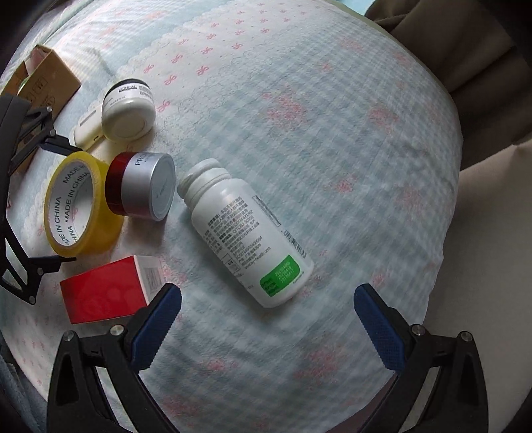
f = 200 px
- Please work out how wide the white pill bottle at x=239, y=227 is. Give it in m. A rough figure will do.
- ~0.04m
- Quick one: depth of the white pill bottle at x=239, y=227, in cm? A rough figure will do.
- ~12cm
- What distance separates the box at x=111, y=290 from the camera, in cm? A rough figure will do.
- ~11cm
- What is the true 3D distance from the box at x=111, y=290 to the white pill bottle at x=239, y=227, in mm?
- ~108mm
